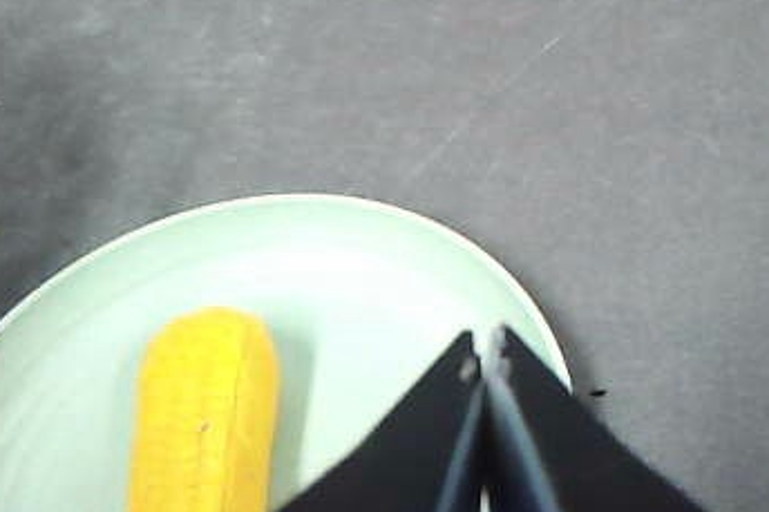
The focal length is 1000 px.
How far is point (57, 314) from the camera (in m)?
0.346
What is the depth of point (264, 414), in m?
0.307
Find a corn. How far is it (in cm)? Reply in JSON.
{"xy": [204, 423], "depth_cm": 28.9}
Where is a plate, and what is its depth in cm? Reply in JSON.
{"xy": [25, 410], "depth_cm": 33.1}
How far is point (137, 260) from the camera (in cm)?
36.0
